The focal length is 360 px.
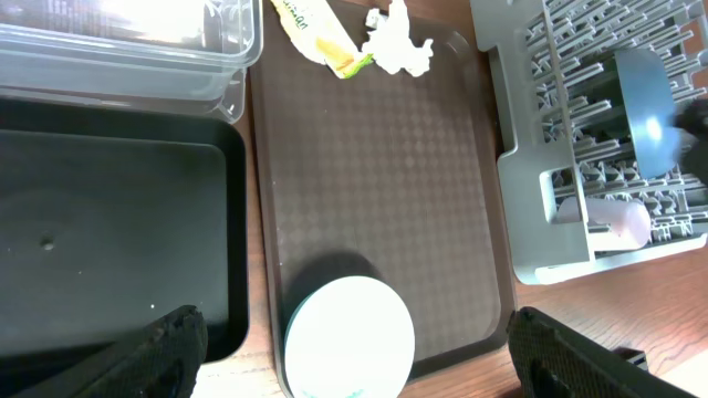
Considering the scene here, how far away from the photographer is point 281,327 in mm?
316

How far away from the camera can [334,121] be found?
0.38m

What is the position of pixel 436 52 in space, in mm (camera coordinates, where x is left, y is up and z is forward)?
(-101, 188, 459)

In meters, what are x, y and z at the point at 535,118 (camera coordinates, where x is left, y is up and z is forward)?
(-0.217, 0.098, 0.435)

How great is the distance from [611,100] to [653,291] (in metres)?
0.36

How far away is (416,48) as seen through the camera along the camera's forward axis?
1.458 ft

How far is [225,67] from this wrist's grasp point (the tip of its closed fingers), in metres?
0.22

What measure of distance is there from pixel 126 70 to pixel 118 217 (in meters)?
0.11

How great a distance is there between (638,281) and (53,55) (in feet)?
2.59

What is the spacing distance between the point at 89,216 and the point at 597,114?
1.936 feet

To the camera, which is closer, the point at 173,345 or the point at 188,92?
the point at 173,345

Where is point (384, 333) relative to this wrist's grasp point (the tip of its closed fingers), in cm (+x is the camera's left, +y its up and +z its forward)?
(-2.6, -9.2, 24.2)

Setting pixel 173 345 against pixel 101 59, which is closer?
pixel 173 345

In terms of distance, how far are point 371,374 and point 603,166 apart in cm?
48.2

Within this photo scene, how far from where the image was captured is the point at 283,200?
0.34m

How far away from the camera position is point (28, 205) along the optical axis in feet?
0.83

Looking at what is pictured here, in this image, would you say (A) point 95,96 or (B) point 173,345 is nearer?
(B) point 173,345

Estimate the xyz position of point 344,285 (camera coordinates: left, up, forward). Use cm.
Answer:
(1.1, -7.5, 31.2)

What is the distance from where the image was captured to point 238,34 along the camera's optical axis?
25.5cm

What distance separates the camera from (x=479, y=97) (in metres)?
0.48

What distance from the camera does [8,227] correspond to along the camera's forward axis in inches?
9.68

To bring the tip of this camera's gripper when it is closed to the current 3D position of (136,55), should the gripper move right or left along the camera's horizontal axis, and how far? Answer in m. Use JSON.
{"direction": "left", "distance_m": 0.137}

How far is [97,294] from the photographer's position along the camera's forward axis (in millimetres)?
263

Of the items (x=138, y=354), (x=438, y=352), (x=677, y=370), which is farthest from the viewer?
(x=677, y=370)

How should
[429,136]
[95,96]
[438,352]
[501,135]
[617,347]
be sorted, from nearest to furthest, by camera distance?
[95,96] → [438,352] → [429,136] → [501,135] → [617,347]

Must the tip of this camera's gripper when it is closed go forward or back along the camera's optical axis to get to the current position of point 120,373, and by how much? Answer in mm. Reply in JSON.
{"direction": "back", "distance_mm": 29}

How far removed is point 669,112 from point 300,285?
517 mm
